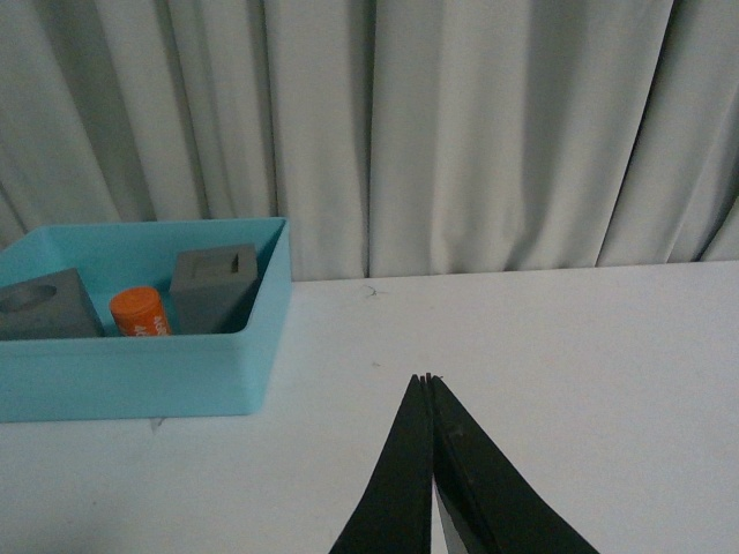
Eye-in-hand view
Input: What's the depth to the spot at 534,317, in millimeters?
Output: Approx. 557 millimeters
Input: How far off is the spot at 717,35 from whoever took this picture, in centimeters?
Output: Approx. 46.3 centimeters
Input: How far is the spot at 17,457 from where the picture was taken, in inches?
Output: Approx. 15.8 inches
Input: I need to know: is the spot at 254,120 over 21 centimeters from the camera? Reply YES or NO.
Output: YES
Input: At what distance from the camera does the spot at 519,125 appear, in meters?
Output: Approx. 0.541 meters
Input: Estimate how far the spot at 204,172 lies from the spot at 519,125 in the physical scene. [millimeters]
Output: Approx. 376 millimeters
